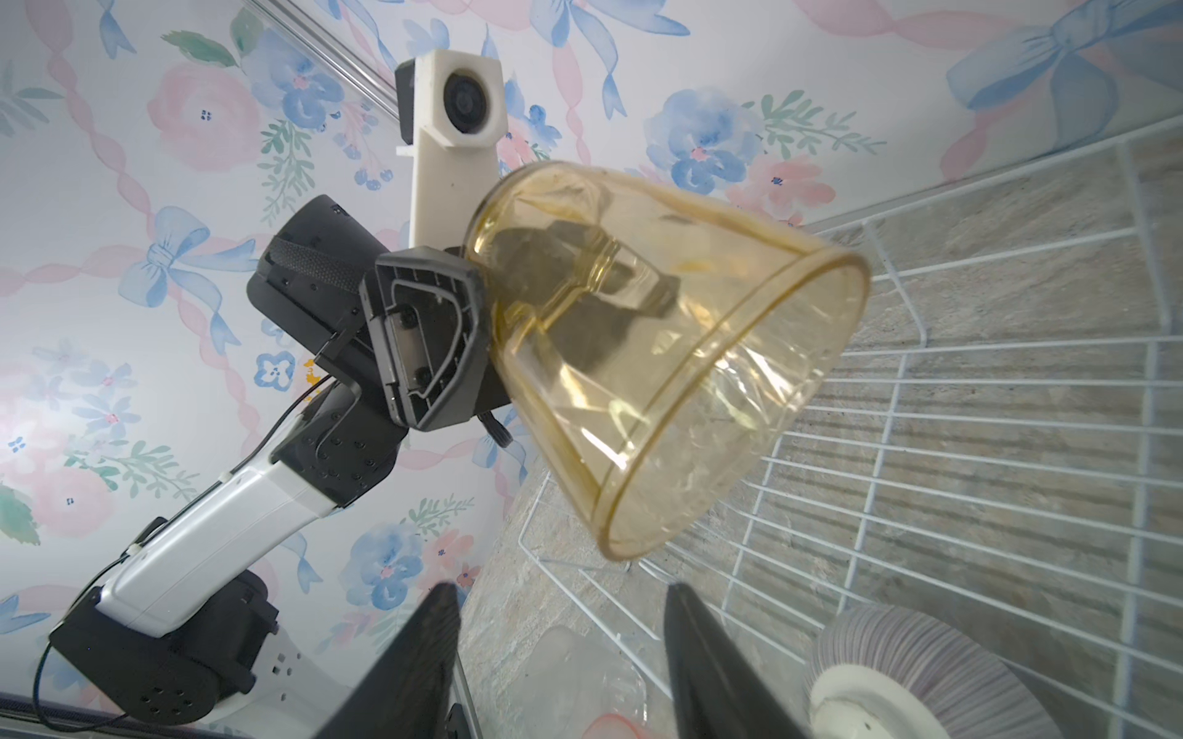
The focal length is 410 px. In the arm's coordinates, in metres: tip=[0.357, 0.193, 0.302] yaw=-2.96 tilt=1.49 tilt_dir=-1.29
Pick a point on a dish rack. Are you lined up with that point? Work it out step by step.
Dish rack: at (999, 347)
Spot straight below the gripper: below the picture
Error right in the picture ≈ 0.158 m
Error up in the picture ≈ 0.196 m
Picture right, in the arm's axes = (cos(yaw), sin(yaw)) = (cos(-2.96), sin(-2.96)) = (-0.984, -0.181)
Picture up, in the arm's axes = (-sin(yaw), cos(yaw)) = (0.181, -0.984)
Move = error right · picture right + error up · picture up = 0.158 · (-0.984, -0.181) + 0.196 · (0.181, -0.984) = (-0.120, -0.221) m
Target = tip + move = (0.357, 0.193) + (-0.120, -0.221) = (0.237, -0.028) m
Distance to move = √((-0.120)² + (-0.221)²) = 0.251 m
Lined up (within 0.02 m)? 0.251 ≥ 0.02, so no
